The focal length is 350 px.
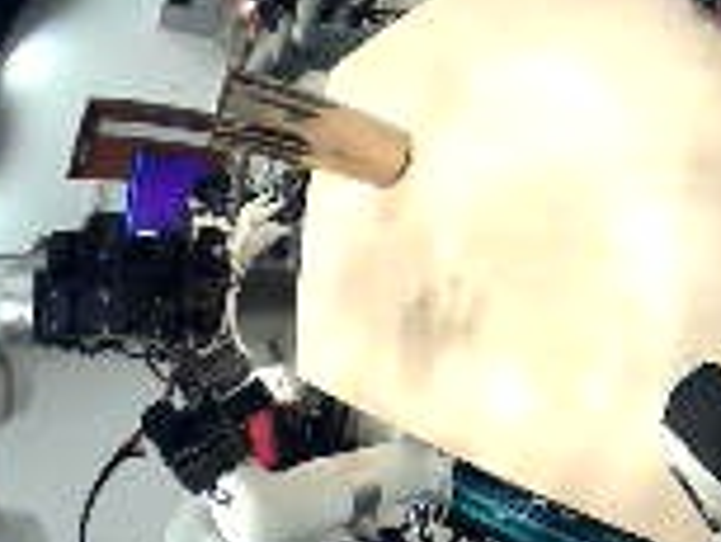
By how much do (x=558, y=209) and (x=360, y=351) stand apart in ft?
1.375

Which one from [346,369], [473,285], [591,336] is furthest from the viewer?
[346,369]

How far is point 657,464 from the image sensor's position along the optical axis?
22.3 cm

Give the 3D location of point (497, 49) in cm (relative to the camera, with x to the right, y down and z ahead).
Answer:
(17.3, -33.3, 47.2)

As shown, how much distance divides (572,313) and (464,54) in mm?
440

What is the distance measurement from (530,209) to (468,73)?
262 millimetres

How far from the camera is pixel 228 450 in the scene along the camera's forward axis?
0.268 meters

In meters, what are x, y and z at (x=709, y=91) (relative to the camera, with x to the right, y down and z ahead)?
(0.311, -0.205, 0.234)

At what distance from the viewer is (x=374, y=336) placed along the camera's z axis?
2.022ft

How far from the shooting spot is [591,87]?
1.131 ft

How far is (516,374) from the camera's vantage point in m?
0.376

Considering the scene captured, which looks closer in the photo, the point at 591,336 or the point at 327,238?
the point at 591,336

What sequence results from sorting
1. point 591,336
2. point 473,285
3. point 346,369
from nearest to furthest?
point 591,336, point 473,285, point 346,369

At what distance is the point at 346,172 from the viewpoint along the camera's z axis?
58.6cm

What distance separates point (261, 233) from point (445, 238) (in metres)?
0.259

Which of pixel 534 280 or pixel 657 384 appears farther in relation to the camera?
pixel 534 280

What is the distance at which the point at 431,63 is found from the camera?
59.1cm

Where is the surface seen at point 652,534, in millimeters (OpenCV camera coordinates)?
(271, 243, 204)

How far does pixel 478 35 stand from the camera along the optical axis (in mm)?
508

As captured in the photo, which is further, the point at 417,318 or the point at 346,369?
the point at 346,369

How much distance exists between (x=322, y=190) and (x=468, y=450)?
2.077ft

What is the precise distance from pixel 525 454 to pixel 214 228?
40.0 cm

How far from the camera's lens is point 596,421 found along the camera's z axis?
0.935 ft
